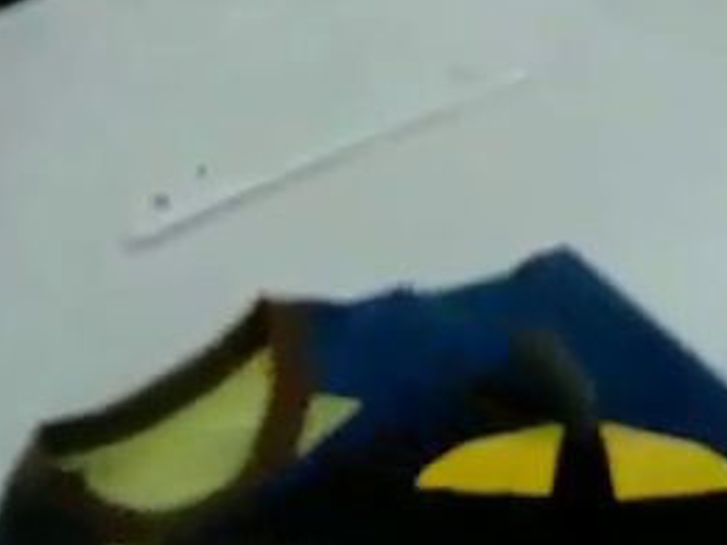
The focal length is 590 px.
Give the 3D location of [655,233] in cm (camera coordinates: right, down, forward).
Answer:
(15.2, -1.9, 28.4)

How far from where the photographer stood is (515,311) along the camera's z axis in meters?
0.258

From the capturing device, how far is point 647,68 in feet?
1.298

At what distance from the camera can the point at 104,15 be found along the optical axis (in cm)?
58.2

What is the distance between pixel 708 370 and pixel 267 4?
50.2 cm

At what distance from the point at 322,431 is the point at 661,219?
207 mm

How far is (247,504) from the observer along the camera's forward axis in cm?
21.7

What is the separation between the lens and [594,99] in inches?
14.70

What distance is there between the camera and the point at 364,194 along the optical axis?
335 millimetres

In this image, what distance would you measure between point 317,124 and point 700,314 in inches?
10.32

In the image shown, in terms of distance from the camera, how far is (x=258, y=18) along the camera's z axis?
1.696 feet

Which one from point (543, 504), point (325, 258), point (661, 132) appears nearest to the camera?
point (543, 504)

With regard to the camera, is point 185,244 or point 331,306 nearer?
point 331,306

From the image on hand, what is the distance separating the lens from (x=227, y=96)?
0.426 metres

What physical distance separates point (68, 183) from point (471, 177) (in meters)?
0.278

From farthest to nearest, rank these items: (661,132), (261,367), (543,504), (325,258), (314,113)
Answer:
(314,113) > (661,132) > (325,258) > (261,367) > (543,504)

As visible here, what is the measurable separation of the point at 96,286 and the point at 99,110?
193 mm

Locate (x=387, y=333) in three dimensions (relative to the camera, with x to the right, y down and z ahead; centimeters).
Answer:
(1.0, 2.6, 26.0)

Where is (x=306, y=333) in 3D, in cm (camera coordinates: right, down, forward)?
(-2.6, 2.7, 26.1)

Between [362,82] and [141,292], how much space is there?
218 mm

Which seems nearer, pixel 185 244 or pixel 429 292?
pixel 429 292

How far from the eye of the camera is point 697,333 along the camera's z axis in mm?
239
